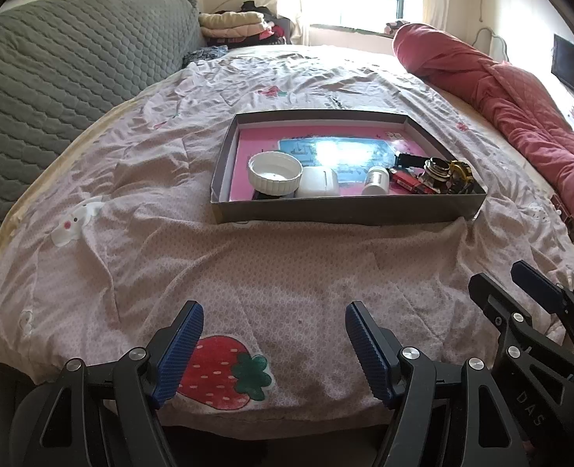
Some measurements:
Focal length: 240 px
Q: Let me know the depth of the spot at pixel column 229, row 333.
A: It's roughly 15.8 cm from the lens.
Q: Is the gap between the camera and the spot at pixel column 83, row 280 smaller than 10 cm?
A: No.
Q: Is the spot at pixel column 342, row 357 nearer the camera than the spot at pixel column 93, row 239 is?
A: Yes.
